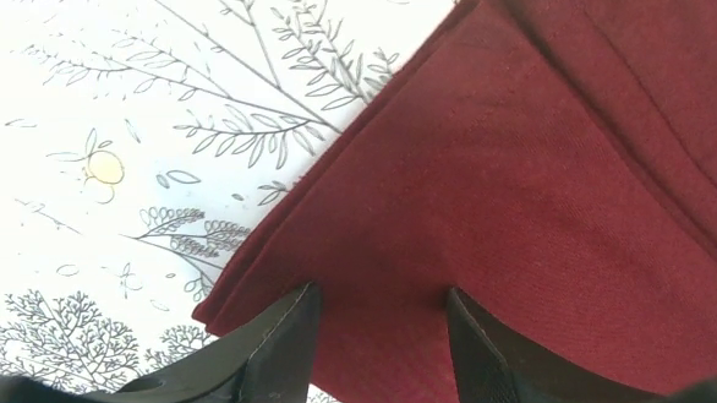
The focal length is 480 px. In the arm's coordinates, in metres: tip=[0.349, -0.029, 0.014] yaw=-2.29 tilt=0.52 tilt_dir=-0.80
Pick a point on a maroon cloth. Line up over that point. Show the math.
Maroon cloth: at (569, 161)
Spot straight below the gripper: (377, 294)
Offset right in the image ≈ 0.055 m
Offset up in the image ≈ 0.042 m
Image right, in the arm's axes = (cos(yaw), sin(yaw)) = (cos(-2.29), sin(-2.29)) = (-0.659, -0.752)
Image up, in the arm's axes = (-sin(yaw), cos(yaw)) = (0.752, -0.659)
Move = offset right × image right + offset up × image up = 0.055 × (-0.659, -0.752) + 0.042 × (0.752, -0.659) = (-0.005, -0.069) m
New position = tip + move = (0.349, -0.029) + (-0.005, -0.069) = (0.344, -0.098) m
Distance to move = √((-0.005)² + (-0.069)²) = 0.069 m
Lined up before the move (within 0.02 m)? 0.069 ≥ 0.02, so no
